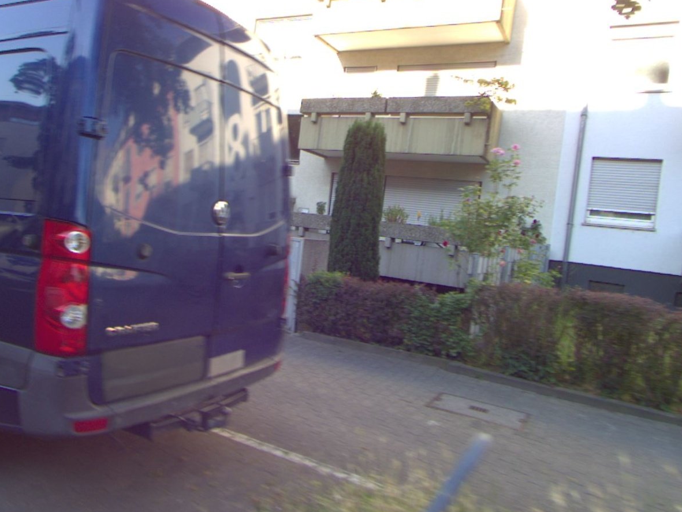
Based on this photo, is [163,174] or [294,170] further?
[294,170]

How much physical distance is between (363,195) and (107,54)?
789cm

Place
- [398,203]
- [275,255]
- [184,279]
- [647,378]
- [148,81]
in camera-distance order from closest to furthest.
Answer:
[148,81] < [184,279] < [275,255] < [647,378] < [398,203]

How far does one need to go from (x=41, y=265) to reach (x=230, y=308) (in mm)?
1107

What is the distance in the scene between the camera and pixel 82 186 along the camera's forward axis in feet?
7.71

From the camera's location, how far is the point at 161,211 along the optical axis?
8.82 feet

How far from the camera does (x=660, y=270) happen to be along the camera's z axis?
12.5m

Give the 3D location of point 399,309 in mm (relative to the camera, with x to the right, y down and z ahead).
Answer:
(679, 610, 6929)

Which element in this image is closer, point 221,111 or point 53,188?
point 53,188

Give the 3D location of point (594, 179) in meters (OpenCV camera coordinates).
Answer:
(5.47, -1.61, 13.10)

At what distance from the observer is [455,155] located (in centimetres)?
1266

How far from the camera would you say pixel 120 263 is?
251cm

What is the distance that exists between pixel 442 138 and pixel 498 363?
7161 mm

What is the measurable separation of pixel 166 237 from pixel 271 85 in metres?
1.35

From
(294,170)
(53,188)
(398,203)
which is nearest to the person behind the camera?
(53,188)

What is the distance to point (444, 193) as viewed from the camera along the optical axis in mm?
14358

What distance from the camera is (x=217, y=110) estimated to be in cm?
306

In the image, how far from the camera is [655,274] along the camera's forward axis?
12520mm

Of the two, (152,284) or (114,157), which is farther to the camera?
(152,284)

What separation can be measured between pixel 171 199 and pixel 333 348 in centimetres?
466

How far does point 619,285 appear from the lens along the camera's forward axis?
1280cm

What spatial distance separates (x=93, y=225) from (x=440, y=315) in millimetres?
4881

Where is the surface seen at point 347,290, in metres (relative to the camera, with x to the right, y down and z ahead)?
(0.07, 0.42, 7.18)
